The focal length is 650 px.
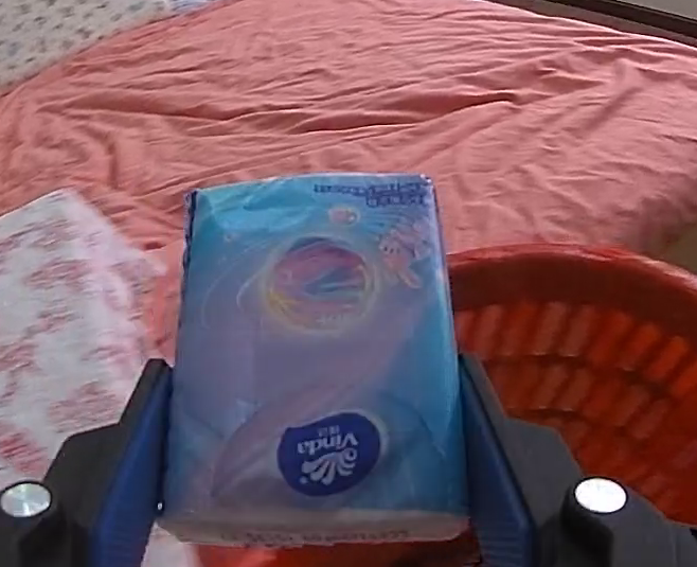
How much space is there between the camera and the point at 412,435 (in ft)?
0.346

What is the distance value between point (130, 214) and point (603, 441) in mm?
793

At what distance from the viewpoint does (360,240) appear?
0.124m

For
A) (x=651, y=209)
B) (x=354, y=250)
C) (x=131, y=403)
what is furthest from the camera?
(x=651, y=209)

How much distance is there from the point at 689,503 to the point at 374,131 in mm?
847

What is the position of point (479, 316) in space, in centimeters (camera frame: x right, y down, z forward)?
(7.7, 2.0, 37.8)

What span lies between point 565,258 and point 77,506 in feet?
1.026

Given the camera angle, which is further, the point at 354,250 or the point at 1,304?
the point at 1,304

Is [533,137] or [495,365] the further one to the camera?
[533,137]

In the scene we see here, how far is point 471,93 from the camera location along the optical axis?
1.098 meters

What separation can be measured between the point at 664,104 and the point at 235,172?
0.711m

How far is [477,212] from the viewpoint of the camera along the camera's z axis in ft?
2.636

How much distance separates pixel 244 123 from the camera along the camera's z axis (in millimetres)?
1217

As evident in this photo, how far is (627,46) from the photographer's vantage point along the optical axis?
1114 mm

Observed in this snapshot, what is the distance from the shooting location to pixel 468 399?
107 mm

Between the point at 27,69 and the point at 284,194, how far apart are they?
2.034m

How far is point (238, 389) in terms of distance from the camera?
0.109 meters

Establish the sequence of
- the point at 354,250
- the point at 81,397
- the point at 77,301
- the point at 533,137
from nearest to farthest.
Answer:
the point at 354,250
the point at 81,397
the point at 77,301
the point at 533,137

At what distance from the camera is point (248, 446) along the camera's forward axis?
0.104 metres

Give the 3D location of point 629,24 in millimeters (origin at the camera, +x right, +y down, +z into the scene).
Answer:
(1206, -1060, 2416)

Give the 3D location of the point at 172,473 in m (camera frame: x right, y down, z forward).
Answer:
(-0.029, 0.032, 0.103)

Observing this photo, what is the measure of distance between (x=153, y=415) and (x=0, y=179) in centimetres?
138.9

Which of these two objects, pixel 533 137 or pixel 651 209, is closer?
pixel 651 209
